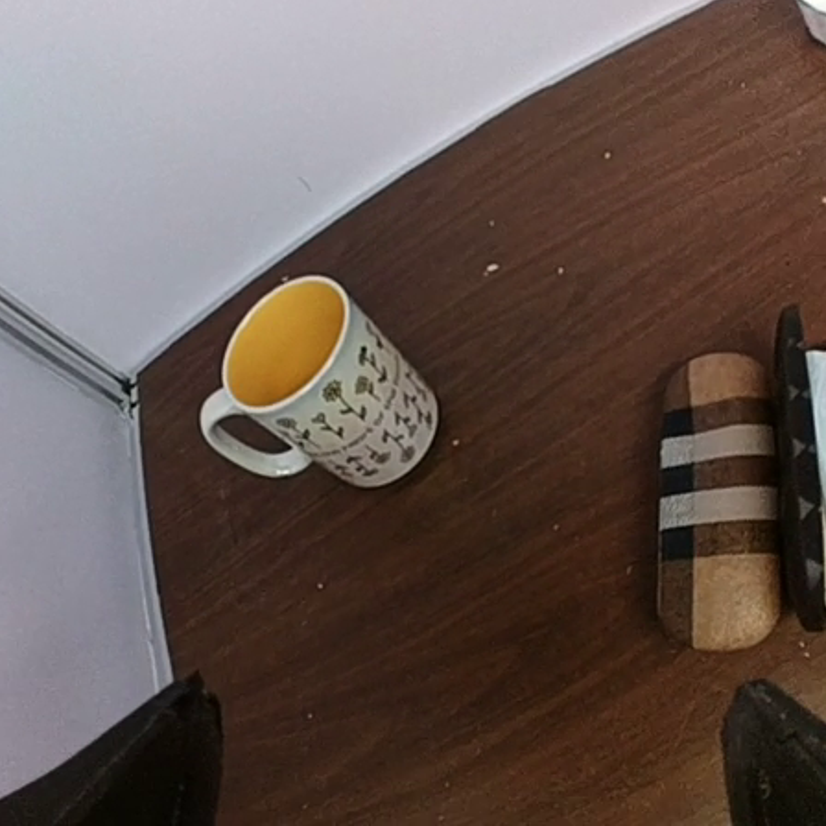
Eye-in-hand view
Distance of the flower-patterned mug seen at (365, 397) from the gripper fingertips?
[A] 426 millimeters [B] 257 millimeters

B

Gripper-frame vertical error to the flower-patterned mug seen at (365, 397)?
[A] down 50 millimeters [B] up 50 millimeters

A

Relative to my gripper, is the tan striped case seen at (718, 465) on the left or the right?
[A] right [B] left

A

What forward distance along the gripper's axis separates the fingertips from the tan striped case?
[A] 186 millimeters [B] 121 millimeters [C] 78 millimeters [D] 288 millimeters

A

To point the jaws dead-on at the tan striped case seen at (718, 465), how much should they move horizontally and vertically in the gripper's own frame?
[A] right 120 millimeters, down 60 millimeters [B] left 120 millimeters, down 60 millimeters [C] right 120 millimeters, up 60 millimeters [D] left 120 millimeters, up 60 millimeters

A

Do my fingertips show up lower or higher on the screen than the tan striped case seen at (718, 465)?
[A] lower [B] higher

A

